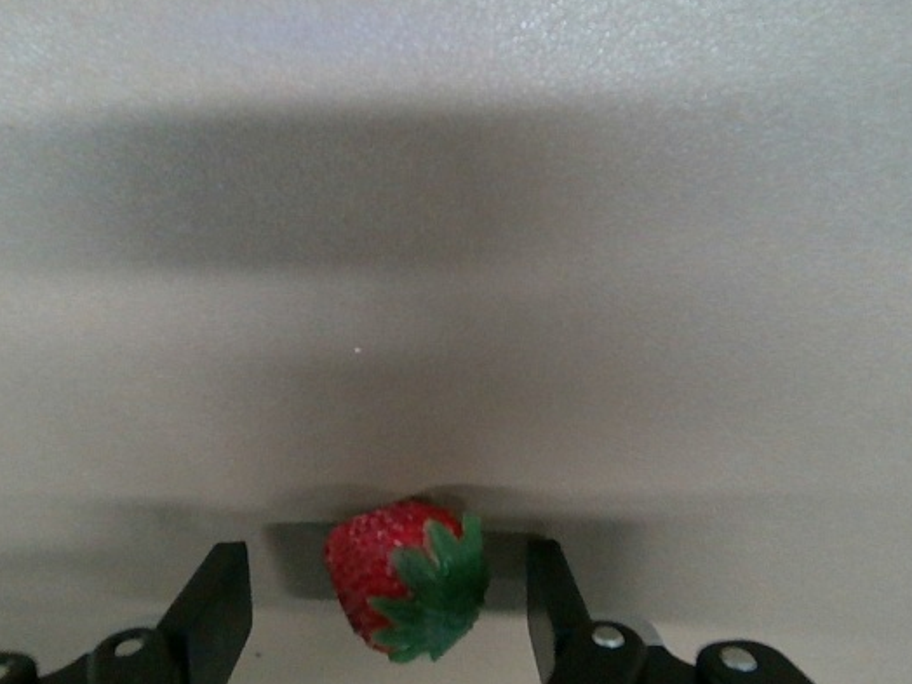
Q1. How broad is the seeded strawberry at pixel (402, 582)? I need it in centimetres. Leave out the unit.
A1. 3.1

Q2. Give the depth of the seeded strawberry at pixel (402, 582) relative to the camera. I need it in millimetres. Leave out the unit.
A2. 134

